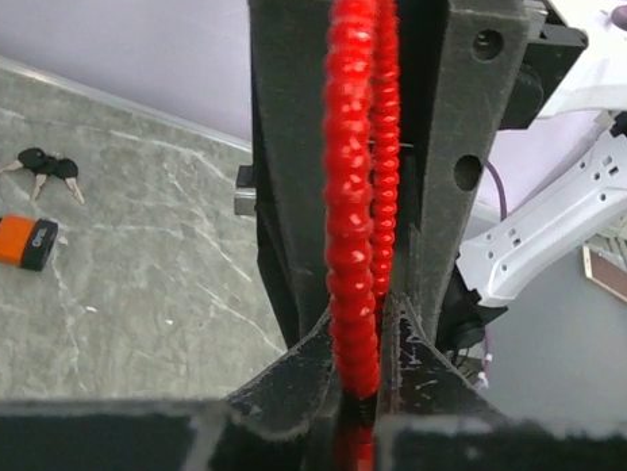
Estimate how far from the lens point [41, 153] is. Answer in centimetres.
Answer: 61.0
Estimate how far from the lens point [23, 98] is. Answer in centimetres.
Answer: 65.6
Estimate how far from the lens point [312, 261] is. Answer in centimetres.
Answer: 15.3
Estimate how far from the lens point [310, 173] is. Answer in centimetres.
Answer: 15.0
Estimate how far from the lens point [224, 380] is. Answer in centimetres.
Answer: 55.5
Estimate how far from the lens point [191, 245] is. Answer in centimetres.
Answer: 63.0
